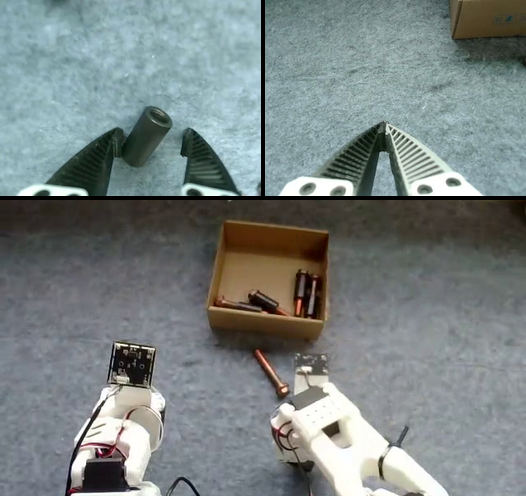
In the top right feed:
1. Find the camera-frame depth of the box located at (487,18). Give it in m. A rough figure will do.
About 0.17 m
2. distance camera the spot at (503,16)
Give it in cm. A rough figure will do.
About 17 cm
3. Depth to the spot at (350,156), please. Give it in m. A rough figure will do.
About 0.09 m
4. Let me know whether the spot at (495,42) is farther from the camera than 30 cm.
No
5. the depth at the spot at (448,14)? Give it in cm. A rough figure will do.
About 22 cm
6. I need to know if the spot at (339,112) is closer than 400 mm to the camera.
Yes
